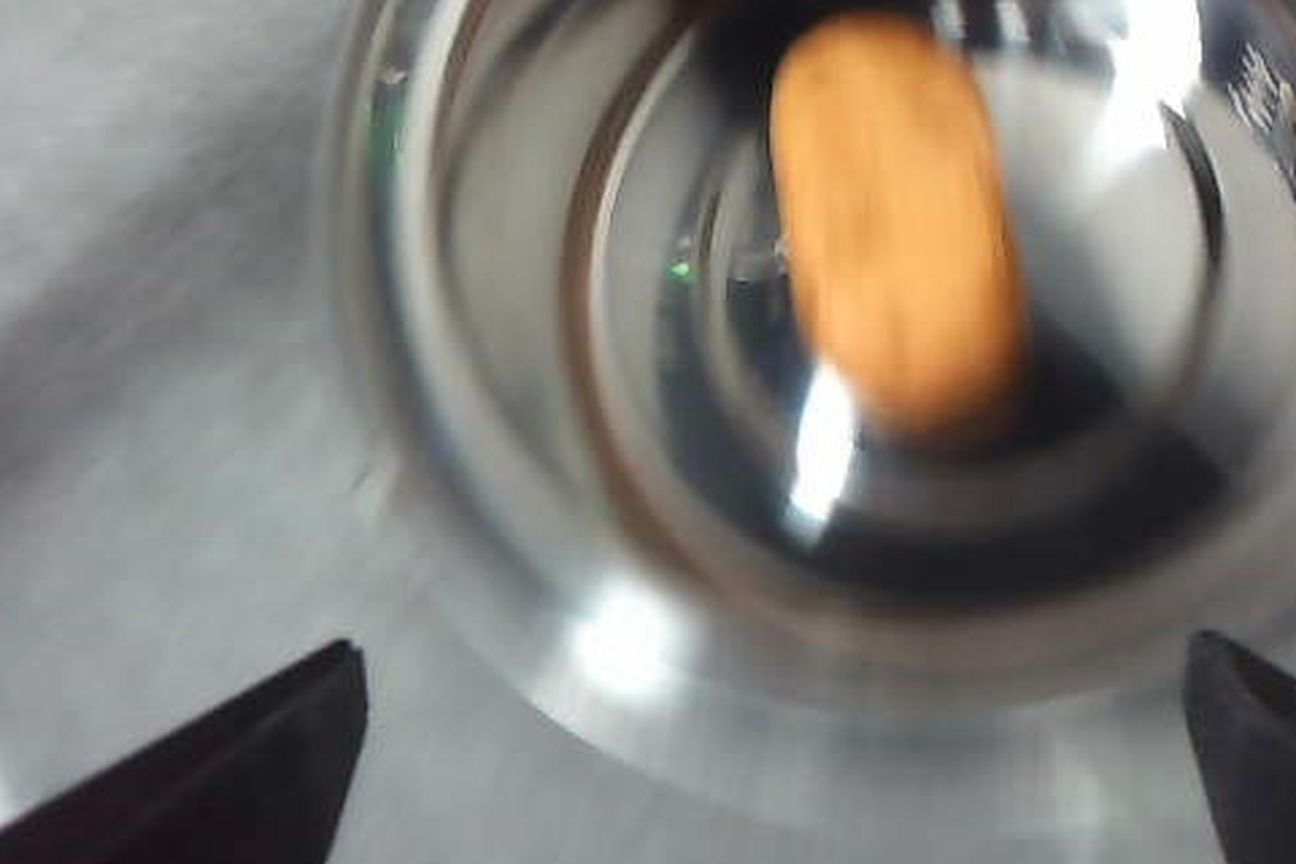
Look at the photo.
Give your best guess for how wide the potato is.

48 mm

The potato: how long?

101 mm

